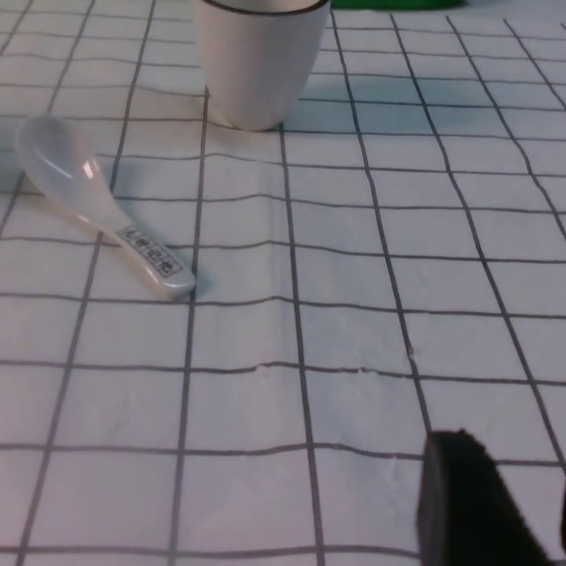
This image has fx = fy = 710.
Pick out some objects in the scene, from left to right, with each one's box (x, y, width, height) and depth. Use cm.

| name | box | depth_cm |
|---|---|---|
| white spoon | [15, 116, 181, 184] | 37.5 |
| white cup | [193, 0, 137, 130] | 39.3 |

